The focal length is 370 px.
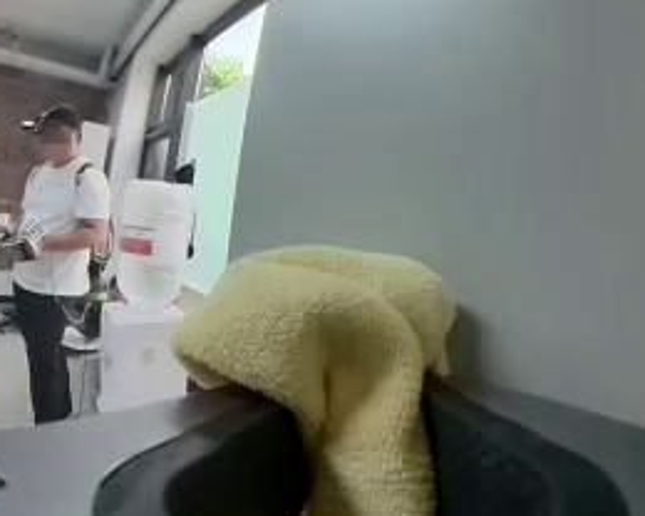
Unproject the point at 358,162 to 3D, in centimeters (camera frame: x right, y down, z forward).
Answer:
(1.4, -3.7, 14.3)

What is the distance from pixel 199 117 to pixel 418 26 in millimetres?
2751

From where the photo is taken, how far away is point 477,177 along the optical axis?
4.15 inches

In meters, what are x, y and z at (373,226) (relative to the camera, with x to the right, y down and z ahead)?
(0.019, -0.011, 0.136)

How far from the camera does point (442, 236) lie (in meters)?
0.115

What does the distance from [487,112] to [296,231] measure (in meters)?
0.097

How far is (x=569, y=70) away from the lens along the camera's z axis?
0.270 ft

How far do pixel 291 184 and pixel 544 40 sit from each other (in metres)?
0.121

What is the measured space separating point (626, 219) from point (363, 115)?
10.2cm

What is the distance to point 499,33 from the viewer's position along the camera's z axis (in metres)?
0.097

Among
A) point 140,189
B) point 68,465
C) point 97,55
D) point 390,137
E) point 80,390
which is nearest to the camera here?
point 68,465

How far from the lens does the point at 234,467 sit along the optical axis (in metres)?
0.073

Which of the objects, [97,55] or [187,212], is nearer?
[187,212]

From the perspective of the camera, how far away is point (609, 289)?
0.257ft

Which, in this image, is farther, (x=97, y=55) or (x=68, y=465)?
(x=97, y=55)

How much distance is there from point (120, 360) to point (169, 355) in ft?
0.612

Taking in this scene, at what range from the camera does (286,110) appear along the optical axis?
17.8cm

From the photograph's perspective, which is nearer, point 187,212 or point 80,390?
point 187,212

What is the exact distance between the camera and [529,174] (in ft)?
0.306

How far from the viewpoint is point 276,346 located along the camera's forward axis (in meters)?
0.087

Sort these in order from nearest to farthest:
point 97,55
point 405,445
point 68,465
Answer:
1. point 68,465
2. point 405,445
3. point 97,55

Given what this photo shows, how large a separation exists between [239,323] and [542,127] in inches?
3.78

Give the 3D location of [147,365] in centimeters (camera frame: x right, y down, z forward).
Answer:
(-66.5, 42.3, 139.0)
